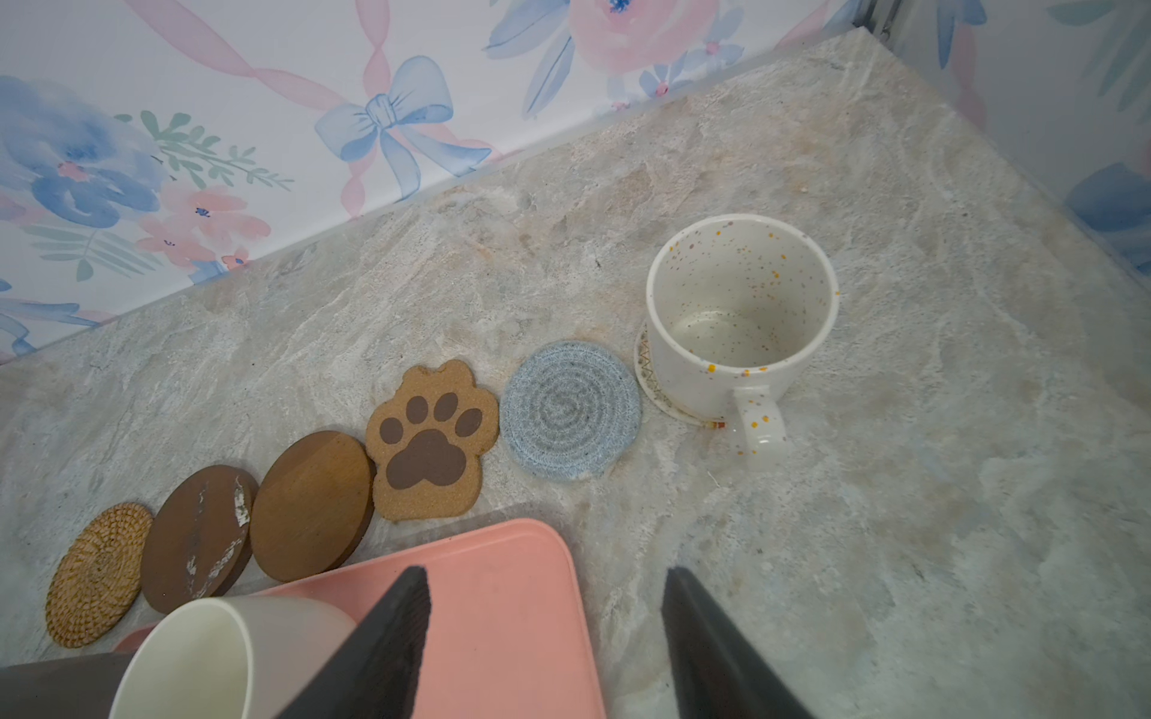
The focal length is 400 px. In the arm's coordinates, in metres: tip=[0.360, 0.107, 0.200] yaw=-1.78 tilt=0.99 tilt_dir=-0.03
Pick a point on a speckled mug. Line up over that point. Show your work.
Speckled mug: at (741, 312)
Where the gripper would land: (620, 589)
Gap right in the image ≈ 0.102 m
Gap up in the image ≈ 0.161 m
Image right, in the arm's axes = (cos(yaw), sin(yaw)) = (cos(-1.78), sin(-1.78)) = (-0.208, -0.978)
Image up, in the arm's axes = (-sin(yaw), cos(yaw)) = (0.978, -0.208)
Move = gap right * image right + gap up * image up = 0.102 * (-0.208, -0.978) + 0.161 * (0.978, -0.208) = (0.136, -0.133) m
Goal = tip + move = (0.360, 0.107) + (0.136, -0.133) = (0.496, -0.026) m
Distance to move = sqrt(0.136^2 + (-0.133)^2) = 0.190 m
Lined up already (within 0.02 m)? 0.190 >= 0.02, so no
